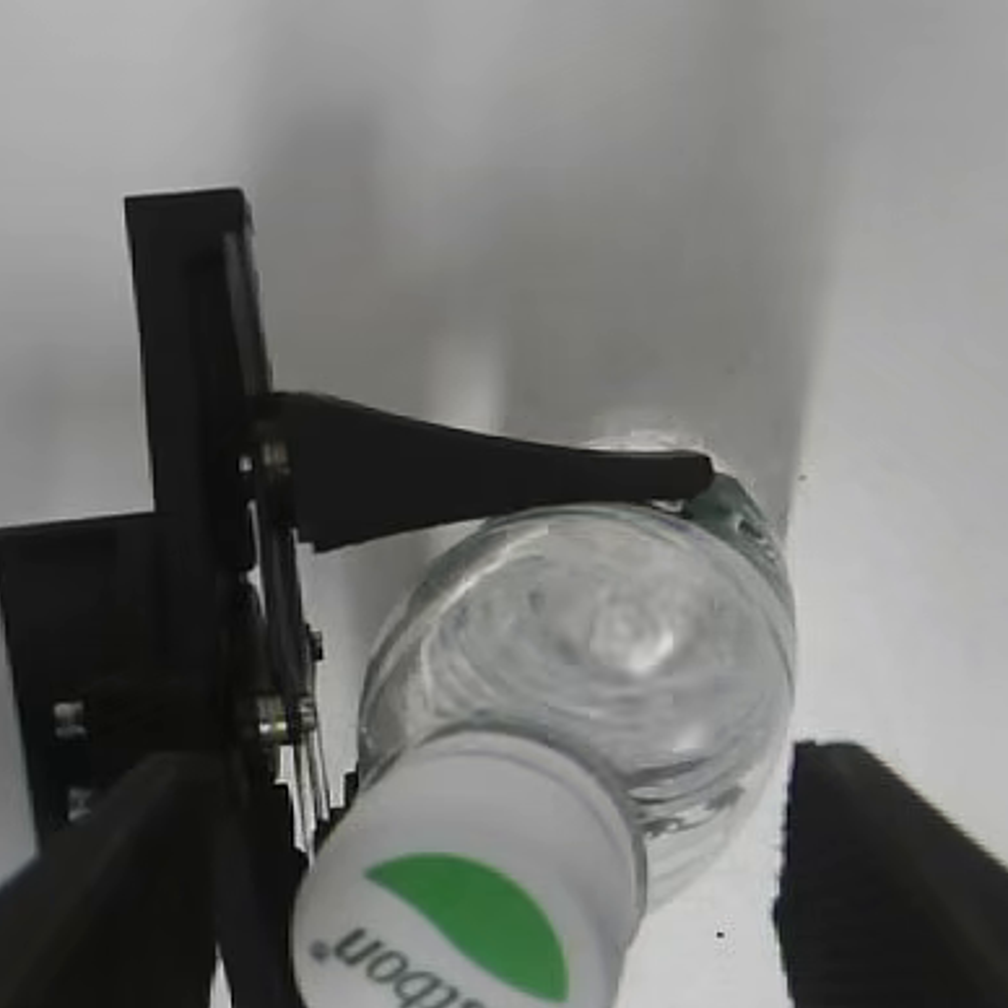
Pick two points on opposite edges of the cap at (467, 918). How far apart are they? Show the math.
Actual size ≈ 3.0 cm
Endpoints: (311, 870), (621, 966)
Size in pixels = √((621 − 311)² + (966 − 870)²) = 325 px
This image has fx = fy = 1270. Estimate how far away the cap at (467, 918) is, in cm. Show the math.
Depth = focal length × actual size ÷ size in pixels = 1270 × 3.0 ÷ 325 = 11.7 cm
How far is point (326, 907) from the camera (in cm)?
11.8
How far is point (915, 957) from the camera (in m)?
0.088
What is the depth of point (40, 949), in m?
0.084
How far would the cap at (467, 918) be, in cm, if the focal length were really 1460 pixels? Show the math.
Depth = focal length × actual size ÷ size in pixels = 1460 × 3.0 ÷ 325 = 13.5 cm
